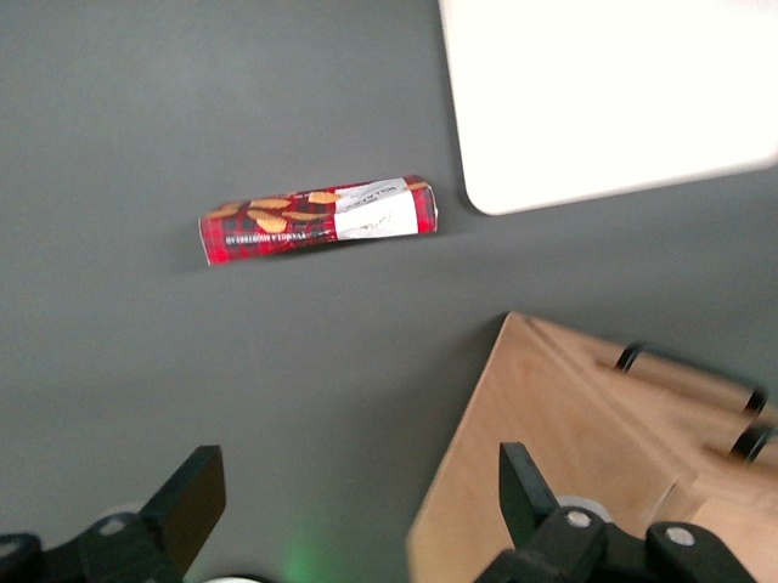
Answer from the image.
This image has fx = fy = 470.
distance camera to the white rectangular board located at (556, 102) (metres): 0.496
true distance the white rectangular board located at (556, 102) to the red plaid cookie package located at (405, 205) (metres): 0.218
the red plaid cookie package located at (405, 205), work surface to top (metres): 0.110
